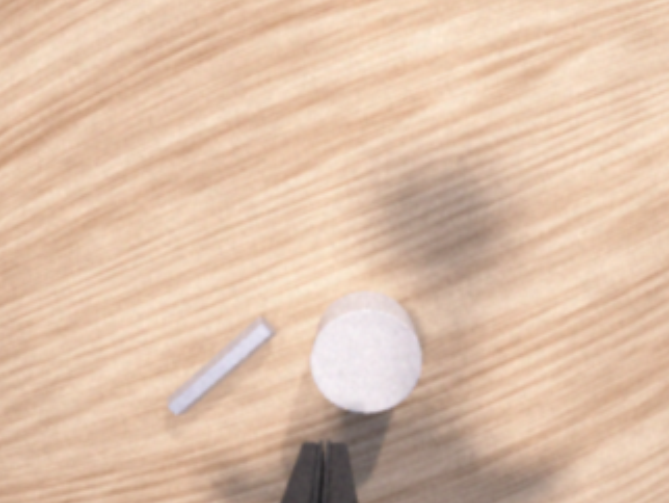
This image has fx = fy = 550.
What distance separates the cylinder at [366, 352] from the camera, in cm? roughly 15.7 centimeters
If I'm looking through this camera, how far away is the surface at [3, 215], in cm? roughly 17.9 centimeters
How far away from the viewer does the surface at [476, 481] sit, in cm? roughly 18.8 centimeters
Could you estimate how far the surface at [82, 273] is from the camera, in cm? roughly 18.1 centimeters
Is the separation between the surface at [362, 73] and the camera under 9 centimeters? no
